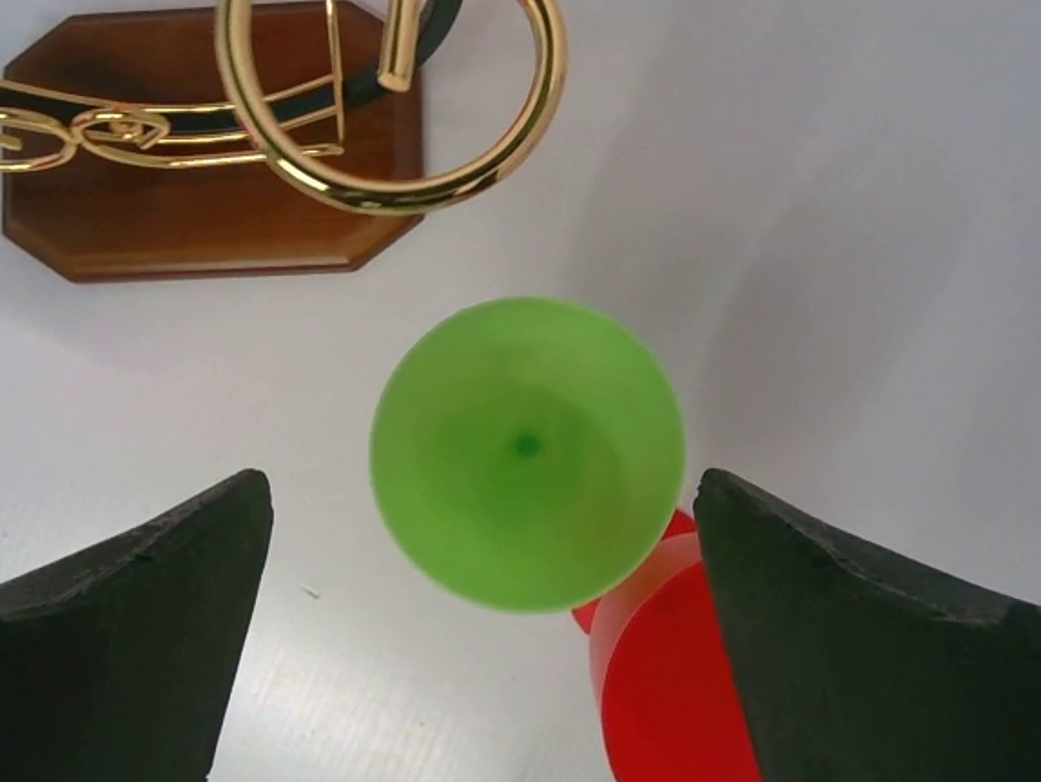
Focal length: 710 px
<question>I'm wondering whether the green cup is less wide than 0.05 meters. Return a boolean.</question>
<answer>False</answer>
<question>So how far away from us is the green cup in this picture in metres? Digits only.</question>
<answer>0.194</answer>
